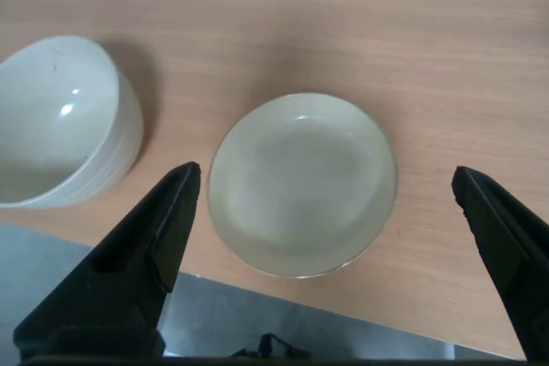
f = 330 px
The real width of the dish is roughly 14.7 cm.
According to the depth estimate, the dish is 28.3 cm from the camera.
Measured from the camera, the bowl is 32.2 cm away.
